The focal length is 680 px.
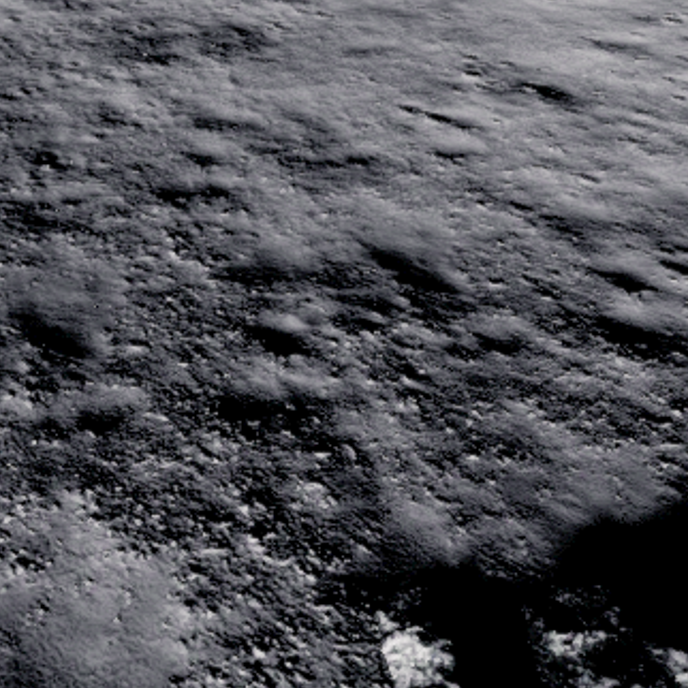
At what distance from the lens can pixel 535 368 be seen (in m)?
7.13

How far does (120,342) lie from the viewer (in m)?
6.95

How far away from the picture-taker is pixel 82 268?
7853 millimetres

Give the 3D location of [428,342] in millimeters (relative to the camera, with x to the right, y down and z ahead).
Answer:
(838, -14, 7314)

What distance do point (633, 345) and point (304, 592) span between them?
446 cm

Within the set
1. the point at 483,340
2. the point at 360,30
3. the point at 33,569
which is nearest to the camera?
the point at 33,569

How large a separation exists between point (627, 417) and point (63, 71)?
441 inches

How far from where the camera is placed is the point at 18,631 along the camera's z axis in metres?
4.65

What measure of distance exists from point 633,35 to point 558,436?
1052 centimetres

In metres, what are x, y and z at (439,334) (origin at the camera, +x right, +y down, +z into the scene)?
(0.96, -0.10, 7.43)

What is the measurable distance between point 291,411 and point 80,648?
271 cm

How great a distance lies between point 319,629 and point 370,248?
15.9 feet

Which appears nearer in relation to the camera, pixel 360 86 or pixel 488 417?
pixel 488 417

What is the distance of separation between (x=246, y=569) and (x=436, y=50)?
36.3 feet

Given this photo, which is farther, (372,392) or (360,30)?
(360,30)

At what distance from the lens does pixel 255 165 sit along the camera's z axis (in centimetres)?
986

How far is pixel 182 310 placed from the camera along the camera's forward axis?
24.3 ft

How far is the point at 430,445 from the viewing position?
20.5ft

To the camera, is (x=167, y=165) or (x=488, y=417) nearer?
(x=488, y=417)

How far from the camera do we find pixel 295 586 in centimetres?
510

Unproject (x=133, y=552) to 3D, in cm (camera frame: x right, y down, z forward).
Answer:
(-166, 162, 518)

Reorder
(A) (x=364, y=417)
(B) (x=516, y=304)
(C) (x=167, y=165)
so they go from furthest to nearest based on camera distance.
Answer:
(C) (x=167, y=165) → (B) (x=516, y=304) → (A) (x=364, y=417)

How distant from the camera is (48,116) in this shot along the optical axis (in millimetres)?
10800
